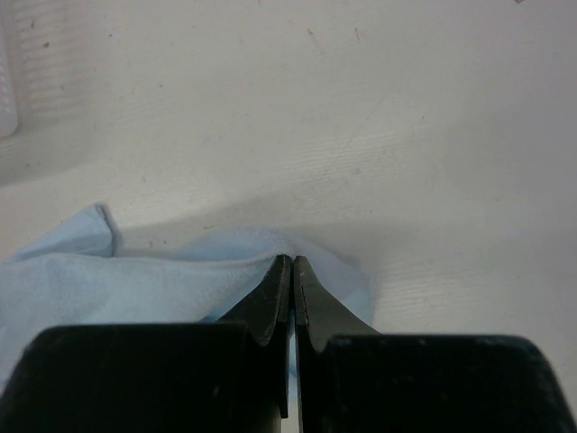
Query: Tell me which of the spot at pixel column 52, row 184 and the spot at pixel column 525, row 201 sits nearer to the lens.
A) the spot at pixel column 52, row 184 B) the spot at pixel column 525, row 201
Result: B) the spot at pixel column 525, row 201
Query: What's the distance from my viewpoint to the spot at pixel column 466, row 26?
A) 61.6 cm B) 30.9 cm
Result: B) 30.9 cm
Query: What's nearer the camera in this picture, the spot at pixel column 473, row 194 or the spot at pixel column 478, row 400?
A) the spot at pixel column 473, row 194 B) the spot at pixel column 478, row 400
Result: B) the spot at pixel column 478, row 400
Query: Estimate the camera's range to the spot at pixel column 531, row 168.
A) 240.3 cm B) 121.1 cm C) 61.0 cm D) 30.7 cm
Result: D) 30.7 cm
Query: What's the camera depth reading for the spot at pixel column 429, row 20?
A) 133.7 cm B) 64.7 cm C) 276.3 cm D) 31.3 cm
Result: D) 31.3 cm
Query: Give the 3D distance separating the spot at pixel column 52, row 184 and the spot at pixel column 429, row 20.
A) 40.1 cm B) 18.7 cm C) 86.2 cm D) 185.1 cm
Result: A) 40.1 cm
